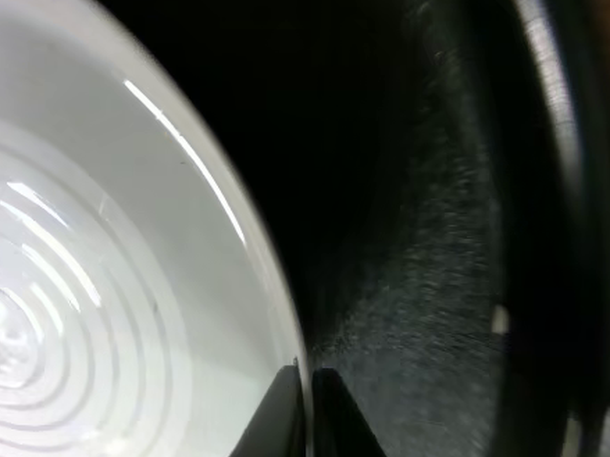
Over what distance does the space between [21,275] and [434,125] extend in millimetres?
104

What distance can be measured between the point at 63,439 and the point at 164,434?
0.03 meters

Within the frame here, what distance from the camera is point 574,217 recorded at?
3.41 inches

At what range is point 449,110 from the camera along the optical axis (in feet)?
0.28

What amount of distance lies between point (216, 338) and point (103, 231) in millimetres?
36

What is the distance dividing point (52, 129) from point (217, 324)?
5.7cm

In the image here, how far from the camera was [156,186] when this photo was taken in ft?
0.32

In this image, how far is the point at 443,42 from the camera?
0.267 feet

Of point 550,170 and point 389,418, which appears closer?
point 550,170

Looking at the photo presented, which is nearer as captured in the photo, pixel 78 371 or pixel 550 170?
pixel 550 170

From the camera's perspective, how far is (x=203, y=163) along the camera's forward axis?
0.314 ft

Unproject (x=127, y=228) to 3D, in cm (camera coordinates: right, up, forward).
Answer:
(-4.1, 0.0, 10.3)

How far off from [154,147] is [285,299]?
44mm

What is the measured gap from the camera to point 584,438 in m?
0.10

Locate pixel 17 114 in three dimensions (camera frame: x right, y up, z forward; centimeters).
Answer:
(-6.4, 2.5, 10.0)

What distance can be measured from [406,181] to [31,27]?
8.4cm

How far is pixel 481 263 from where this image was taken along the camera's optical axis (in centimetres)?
9.2

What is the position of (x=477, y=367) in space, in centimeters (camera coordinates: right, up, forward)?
(3.8, -3.1, 9.9)

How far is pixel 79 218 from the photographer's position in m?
0.10

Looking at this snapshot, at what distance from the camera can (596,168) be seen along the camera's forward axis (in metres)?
0.08
